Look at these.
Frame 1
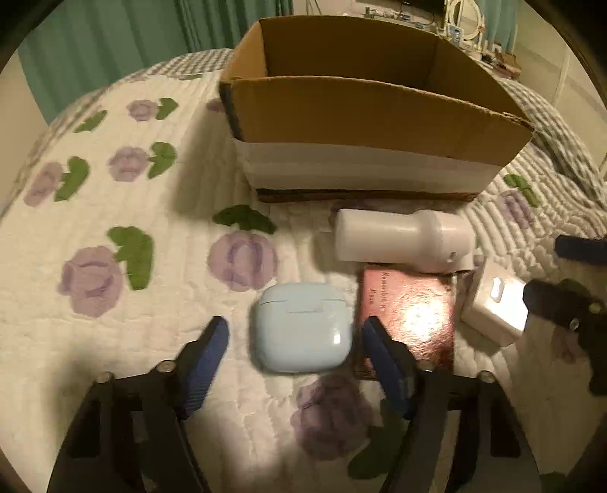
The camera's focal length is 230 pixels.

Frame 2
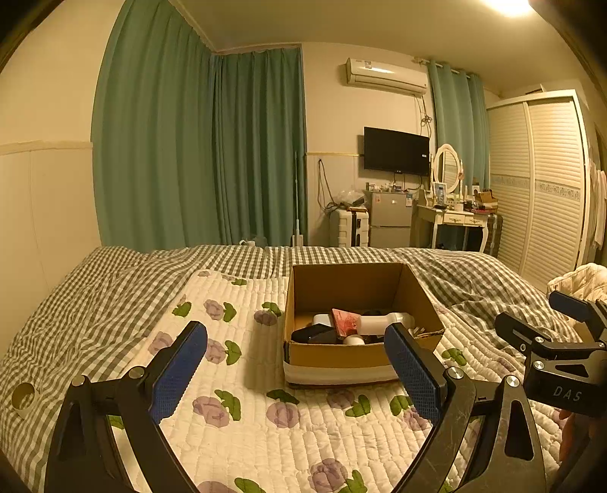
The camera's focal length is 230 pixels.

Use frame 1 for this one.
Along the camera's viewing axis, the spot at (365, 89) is 3.4 inches out.
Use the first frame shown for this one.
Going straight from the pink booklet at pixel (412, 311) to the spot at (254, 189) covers 5.8 inches.
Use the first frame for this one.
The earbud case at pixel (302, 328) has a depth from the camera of 4.3 inches.
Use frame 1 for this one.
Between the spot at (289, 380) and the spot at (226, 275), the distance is 2.8 inches.
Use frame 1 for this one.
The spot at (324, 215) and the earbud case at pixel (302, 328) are 3.6 inches apart.
